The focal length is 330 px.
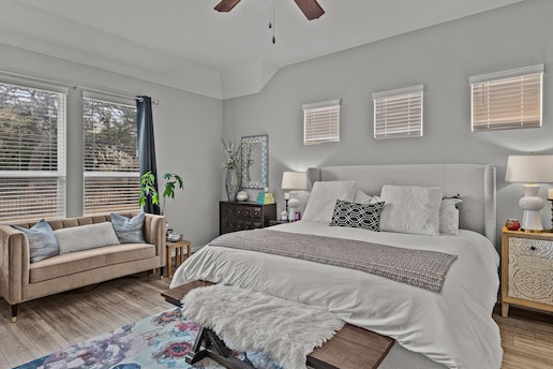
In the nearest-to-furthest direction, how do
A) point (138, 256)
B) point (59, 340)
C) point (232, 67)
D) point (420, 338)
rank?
point (420, 338) → point (59, 340) → point (138, 256) → point (232, 67)

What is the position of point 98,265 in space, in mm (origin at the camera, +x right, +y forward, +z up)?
(-1875, 3460, -847)

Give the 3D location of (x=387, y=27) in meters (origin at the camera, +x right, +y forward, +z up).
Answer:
(1.28, 3.78, 1.82)

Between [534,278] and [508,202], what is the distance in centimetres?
75

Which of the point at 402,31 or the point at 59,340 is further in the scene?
the point at 402,31

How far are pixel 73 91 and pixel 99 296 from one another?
8.03ft

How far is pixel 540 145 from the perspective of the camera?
3147mm

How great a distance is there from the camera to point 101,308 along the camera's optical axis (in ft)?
10.6

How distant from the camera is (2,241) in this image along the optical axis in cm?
299

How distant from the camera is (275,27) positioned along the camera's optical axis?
3.78 metres

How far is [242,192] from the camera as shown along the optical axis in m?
5.44

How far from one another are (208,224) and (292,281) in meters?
3.76

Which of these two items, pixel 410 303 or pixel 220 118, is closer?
pixel 410 303

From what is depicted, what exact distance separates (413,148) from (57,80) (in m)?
4.27

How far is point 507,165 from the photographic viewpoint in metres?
3.17

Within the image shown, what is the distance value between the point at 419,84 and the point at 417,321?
2996mm

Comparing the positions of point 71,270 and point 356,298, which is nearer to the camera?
point 356,298

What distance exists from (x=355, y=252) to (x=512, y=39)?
9.13ft

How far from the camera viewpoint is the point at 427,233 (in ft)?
10.1

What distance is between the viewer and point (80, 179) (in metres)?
4.06

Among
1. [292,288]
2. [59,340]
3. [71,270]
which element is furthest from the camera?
[71,270]

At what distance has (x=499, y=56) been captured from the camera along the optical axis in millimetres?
3323

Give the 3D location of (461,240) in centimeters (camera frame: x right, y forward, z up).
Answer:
(156, 280, -47)
